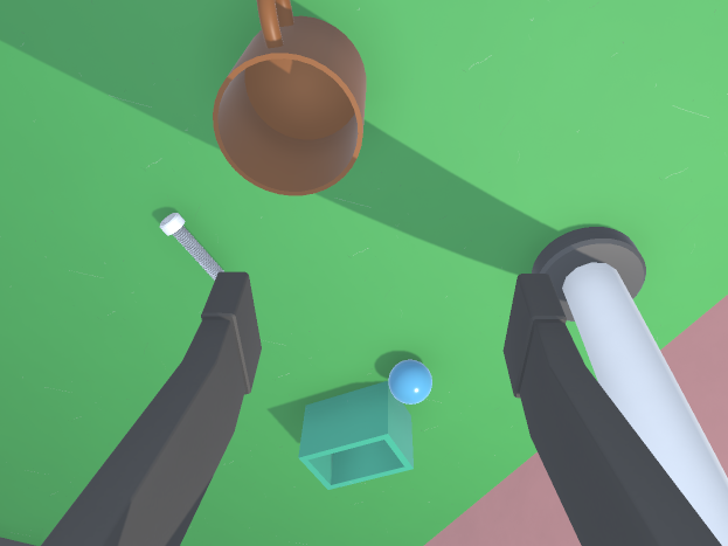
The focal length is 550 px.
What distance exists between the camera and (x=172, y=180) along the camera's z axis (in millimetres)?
437

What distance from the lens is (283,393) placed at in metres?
0.59

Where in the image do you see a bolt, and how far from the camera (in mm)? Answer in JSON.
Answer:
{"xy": [189, 243], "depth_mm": 458}

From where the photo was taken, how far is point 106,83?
15.37 inches

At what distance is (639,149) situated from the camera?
0.41m

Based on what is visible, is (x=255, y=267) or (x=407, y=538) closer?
(x=255, y=267)

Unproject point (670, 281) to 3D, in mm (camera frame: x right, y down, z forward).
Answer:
(269, 7, 484)

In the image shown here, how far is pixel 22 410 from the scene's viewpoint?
62.1 centimetres

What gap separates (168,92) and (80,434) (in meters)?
0.45

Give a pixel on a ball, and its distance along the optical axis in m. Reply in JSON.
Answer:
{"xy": [410, 381], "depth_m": 0.521}

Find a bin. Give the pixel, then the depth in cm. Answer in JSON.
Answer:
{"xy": [354, 429], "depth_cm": 54.4}

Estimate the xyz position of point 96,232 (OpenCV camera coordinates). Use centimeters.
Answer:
(-22.7, -3.5, 46.9)

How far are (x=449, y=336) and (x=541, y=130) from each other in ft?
0.70

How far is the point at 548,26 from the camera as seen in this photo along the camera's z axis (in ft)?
1.18

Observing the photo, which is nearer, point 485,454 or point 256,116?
point 256,116

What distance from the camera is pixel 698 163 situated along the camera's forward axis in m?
0.41

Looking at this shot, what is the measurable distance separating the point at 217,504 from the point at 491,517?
1.291 ft

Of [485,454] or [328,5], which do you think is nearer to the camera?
[328,5]

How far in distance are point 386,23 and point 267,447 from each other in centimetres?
48.6

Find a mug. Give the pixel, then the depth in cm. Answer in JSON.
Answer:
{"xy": [292, 103], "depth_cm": 39.1}

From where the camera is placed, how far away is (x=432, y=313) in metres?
0.52
